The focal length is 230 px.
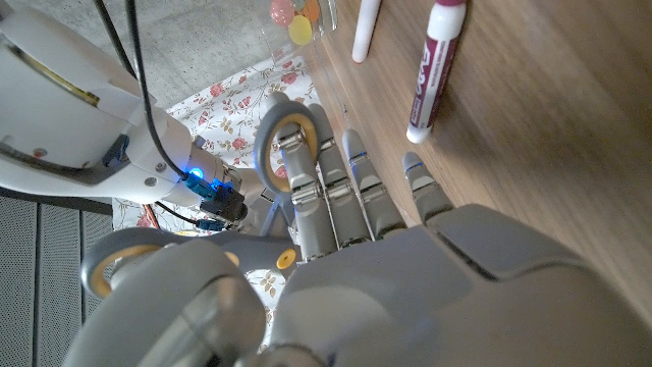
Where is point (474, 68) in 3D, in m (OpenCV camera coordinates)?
(0.085, -0.062, 0.126)

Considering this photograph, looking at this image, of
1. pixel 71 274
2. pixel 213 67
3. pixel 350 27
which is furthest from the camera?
pixel 71 274

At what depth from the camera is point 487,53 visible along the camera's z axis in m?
0.12

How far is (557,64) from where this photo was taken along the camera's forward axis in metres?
0.09

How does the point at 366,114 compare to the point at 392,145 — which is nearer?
the point at 392,145

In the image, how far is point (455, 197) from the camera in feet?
0.61

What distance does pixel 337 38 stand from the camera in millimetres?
352

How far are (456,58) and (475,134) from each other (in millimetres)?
43

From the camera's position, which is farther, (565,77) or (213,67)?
(213,67)

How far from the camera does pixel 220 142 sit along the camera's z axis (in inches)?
35.23

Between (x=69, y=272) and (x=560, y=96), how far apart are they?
1918 mm

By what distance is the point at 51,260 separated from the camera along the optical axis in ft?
3.90

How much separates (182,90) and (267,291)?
2.809 ft

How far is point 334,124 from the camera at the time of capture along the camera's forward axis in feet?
2.21

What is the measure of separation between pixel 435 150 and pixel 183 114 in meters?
1.02

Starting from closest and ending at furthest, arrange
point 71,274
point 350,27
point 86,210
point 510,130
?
point 510,130
point 350,27
point 71,274
point 86,210

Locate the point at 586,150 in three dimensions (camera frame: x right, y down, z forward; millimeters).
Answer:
(104, -14, 89)

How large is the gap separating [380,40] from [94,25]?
97.4 centimetres

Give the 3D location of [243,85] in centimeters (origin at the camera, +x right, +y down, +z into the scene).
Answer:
(-31.5, -39.3, 93.1)

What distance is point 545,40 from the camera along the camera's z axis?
0.293 feet

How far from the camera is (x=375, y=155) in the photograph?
37.4 cm

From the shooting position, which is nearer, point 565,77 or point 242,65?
point 565,77

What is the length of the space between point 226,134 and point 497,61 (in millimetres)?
915
